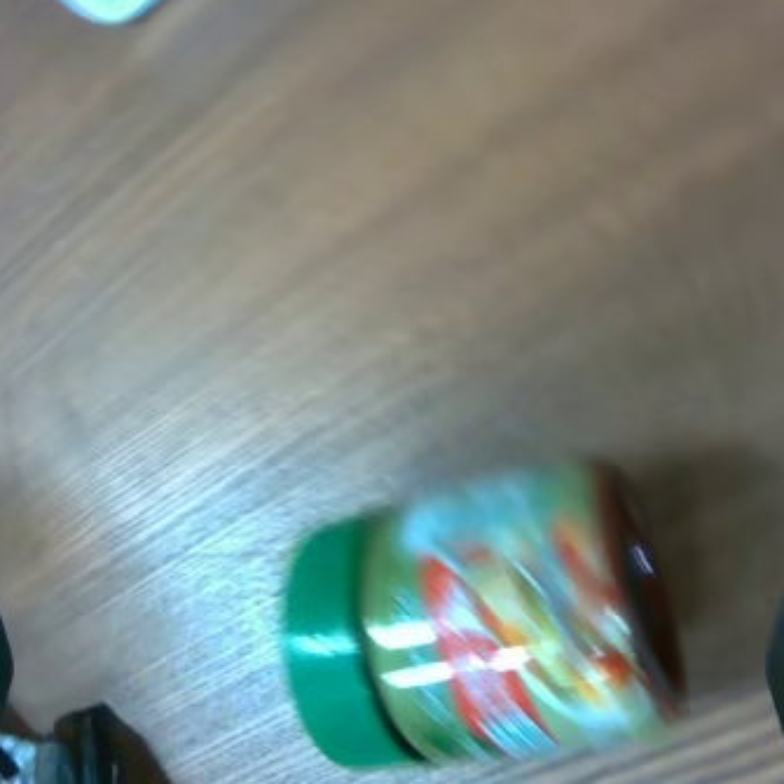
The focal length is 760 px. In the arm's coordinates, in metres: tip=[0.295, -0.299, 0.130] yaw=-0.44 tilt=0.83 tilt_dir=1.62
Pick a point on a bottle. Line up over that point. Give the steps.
Bottle: at (480, 633)
Where the gripper would land: (556, 603)
Offset right in the picture ≈ -0.018 m
Offset up in the picture ≈ -0.007 m
Picture right, in the arm's axes = (cos(yaw), sin(yaw)) = (cos(-0.44), sin(-0.44)) = (0.905, -0.426)
Picture up, in the arm's axes = (-sin(yaw), cos(yaw)) = (0.426, 0.905)
Move = offset right × picture right + offset up × picture up = -0.018 × (0.905, -0.426) + (-0.007) × (0.426, 0.905) = (-0.019, 0.001) m
New position = tip + move = (0.295, -0.299) + (-0.019, 0.001) = (0.276, -0.298) m
Distance to move = √((-0.019)² + 0.001²) = 0.019 m
Lined up before the move (within 0.02 m)? 0.019 < 0.02, so yes
